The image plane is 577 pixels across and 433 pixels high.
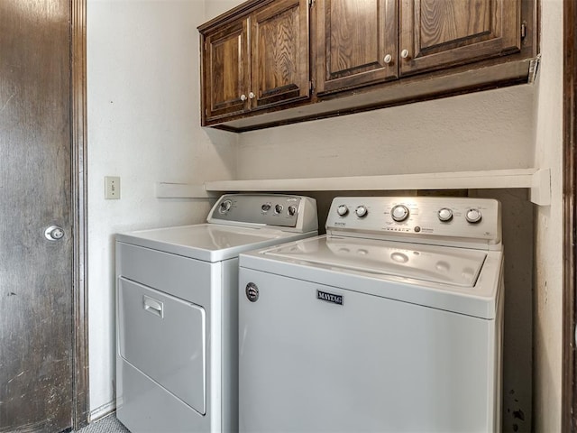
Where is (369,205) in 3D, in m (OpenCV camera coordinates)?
(0.35, -0.05, 1.37)

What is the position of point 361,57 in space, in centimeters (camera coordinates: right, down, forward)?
(31, -68, 134)

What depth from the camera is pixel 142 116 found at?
1.68m

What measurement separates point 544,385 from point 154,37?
7.37ft

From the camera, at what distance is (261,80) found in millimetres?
1656

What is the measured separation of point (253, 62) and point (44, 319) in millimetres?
1580

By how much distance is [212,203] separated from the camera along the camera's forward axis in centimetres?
208

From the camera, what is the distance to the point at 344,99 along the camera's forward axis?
1499 millimetres

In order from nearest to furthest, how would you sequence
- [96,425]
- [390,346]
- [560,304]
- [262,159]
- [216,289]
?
[560,304] < [390,346] < [216,289] < [96,425] < [262,159]

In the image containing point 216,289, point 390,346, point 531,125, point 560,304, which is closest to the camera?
point 560,304

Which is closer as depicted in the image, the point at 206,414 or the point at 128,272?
the point at 206,414

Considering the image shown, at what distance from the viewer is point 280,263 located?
0.94 metres

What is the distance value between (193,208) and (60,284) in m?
0.78

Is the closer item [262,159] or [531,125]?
[531,125]

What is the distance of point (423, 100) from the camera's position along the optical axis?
58.8 inches

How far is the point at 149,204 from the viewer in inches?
67.7

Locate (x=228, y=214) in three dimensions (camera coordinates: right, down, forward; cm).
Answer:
(-36, -1, 186)

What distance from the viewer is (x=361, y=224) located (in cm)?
136

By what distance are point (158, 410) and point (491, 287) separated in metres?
1.33

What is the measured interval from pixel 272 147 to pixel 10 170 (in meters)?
1.32

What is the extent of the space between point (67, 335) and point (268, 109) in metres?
1.45

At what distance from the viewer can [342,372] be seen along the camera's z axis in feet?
2.68

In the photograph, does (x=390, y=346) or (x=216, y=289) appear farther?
(x=216, y=289)
